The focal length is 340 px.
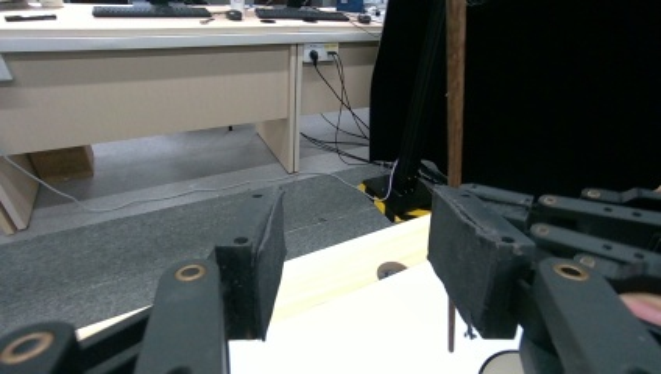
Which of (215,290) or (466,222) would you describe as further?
(466,222)

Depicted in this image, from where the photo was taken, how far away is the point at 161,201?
1.578 m

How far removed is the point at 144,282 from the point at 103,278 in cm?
14.5

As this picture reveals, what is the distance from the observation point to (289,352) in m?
0.342

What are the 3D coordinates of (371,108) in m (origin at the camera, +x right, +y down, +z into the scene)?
(0.198, -0.372, 1.582)

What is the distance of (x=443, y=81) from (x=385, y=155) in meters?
0.449

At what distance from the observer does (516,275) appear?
73 millimetres

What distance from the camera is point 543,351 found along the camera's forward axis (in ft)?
0.217

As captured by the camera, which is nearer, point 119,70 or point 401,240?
point 401,240

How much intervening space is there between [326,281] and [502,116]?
3.577 feet

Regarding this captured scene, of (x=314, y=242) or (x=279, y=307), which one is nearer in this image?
(x=279, y=307)

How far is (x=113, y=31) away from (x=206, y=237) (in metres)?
0.811

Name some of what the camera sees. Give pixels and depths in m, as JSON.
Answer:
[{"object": "chopstick", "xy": [455, 86], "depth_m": 0.153}]

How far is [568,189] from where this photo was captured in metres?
1.098

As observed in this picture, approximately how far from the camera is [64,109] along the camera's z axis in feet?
3.949

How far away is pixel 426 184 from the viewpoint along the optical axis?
1762 mm

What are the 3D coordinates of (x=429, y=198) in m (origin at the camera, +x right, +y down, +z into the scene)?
(0.510, 0.056, 1.726)

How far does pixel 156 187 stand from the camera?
166.0 centimetres
